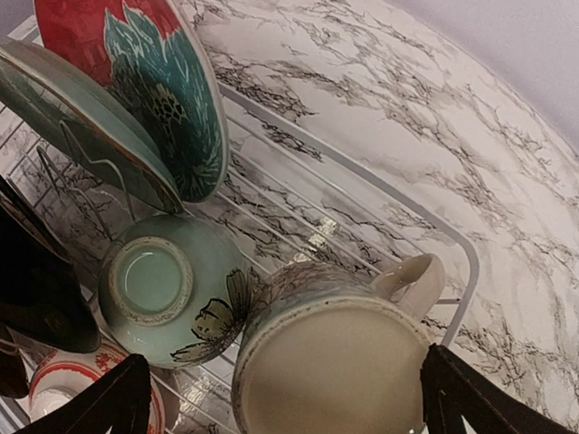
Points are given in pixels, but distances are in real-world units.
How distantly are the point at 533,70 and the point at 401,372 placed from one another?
51.5cm

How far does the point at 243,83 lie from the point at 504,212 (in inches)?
13.07

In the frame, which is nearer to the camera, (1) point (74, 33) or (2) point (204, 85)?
(2) point (204, 85)

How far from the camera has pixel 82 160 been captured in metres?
0.225

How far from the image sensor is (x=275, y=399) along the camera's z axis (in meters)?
0.093

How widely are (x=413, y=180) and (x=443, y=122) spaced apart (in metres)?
0.100

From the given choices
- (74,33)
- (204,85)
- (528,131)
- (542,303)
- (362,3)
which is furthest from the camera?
(362,3)

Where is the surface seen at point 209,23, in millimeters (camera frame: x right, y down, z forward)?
(-102, -249, 355)

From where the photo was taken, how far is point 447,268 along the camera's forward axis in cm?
28.8

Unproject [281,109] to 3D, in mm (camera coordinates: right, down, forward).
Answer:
(-8, -111, 321)

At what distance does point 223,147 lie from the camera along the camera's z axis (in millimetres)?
156

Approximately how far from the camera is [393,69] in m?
0.363

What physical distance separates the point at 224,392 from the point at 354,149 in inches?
10.05

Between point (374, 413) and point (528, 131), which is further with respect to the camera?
point (528, 131)

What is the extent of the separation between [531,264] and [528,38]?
0.324m

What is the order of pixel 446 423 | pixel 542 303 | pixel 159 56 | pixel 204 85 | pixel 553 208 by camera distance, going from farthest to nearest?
pixel 553 208
pixel 542 303
pixel 159 56
pixel 204 85
pixel 446 423

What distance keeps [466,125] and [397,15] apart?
8.27 inches

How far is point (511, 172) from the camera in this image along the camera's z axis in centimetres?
33.9

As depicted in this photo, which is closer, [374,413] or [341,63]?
[374,413]

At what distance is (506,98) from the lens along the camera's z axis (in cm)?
38.5

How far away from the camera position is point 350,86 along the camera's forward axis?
0.343 m

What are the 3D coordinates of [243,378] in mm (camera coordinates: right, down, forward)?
(-15, 52, 93)

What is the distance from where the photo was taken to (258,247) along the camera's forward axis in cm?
27.4
